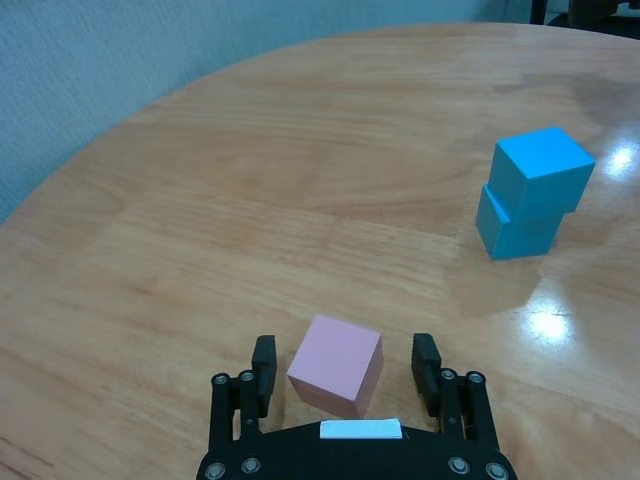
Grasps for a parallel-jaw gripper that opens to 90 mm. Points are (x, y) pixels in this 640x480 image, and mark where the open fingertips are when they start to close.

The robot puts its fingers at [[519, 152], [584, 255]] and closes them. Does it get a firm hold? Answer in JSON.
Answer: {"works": true}

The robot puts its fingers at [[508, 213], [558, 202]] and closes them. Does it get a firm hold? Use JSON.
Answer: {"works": false, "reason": "too_narrow"}

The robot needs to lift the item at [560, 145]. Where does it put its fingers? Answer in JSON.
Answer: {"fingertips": [[463, 188], [593, 221]]}

